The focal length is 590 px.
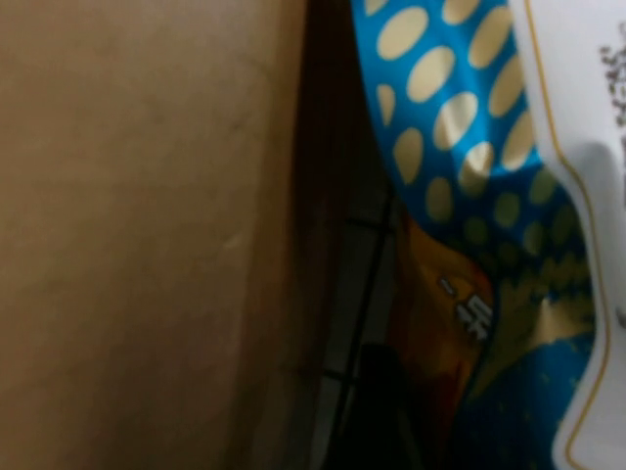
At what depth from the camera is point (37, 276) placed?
0.06 meters

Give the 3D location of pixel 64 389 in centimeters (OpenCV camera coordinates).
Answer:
(-2.6, 1.6, 6.4)

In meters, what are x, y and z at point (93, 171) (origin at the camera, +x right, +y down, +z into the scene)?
(-0.022, -0.007, 0.062)

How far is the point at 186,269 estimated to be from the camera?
8.4 cm

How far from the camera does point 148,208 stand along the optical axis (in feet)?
0.24

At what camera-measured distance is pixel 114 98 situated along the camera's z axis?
63mm

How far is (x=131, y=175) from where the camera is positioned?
0.222ft

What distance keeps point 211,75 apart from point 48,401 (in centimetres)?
4.6

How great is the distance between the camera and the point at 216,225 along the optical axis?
0.298 ft

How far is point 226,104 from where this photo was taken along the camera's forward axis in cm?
8.7

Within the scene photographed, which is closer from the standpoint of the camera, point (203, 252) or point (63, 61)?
point (63, 61)

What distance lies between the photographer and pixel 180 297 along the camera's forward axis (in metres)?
0.08

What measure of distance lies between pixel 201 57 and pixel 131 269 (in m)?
0.03

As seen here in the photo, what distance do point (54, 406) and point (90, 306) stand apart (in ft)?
0.04

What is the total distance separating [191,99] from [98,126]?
0.02 meters

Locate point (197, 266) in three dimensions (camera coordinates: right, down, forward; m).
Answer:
(-0.017, 0.003, 0.087)

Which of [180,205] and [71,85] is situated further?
[180,205]

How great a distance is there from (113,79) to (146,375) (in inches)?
1.54

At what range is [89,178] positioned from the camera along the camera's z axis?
0.06 m

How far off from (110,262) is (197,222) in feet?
0.06

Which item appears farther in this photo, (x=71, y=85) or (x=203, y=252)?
(x=203, y=252)
